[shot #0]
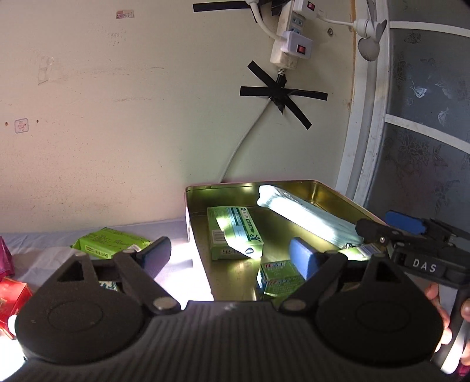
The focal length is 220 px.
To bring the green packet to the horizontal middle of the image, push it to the right.
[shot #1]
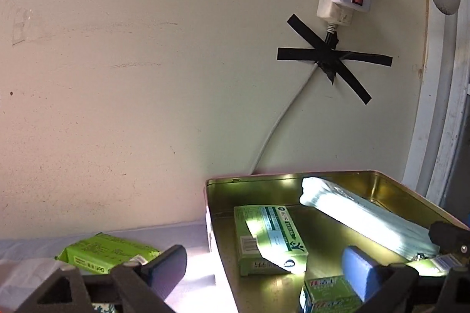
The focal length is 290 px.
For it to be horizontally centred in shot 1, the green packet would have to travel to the right.
